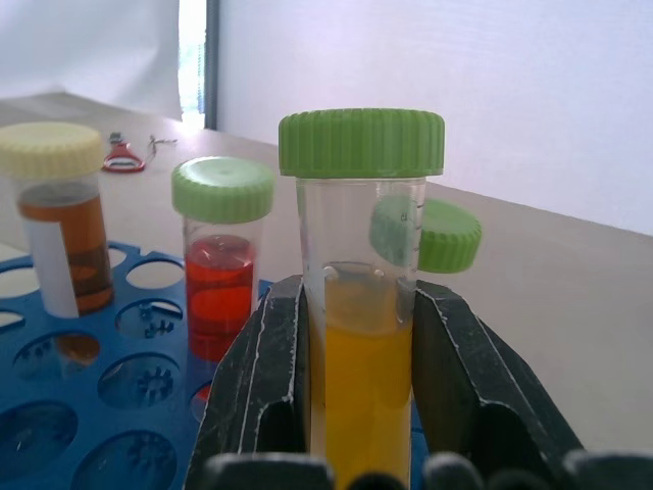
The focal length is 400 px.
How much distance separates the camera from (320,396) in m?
0.085

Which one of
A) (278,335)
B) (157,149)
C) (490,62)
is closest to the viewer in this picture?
(278,335)

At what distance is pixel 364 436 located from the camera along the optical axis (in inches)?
3.35

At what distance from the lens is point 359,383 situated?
8.2 cm

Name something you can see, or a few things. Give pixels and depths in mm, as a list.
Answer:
- yellow tube (367,336): 79 mm

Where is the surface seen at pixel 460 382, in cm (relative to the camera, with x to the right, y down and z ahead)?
(2.2, 2.1, 6.2)

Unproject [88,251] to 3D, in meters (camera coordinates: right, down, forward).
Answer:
(-0.096, 0.003, 0.165)

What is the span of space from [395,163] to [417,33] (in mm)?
765

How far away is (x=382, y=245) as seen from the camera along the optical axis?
76 millimetres

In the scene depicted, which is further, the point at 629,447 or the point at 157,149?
the point at 157,149

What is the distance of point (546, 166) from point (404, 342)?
0.763 m

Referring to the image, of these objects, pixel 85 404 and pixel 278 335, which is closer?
pixel 278 335

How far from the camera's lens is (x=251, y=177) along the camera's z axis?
0.478ft

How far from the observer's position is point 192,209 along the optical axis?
13.6cm

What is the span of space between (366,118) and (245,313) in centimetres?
11.6

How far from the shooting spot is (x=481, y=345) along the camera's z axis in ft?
0.218

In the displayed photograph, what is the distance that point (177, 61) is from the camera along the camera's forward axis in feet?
3.039

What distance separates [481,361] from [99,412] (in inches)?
5.02
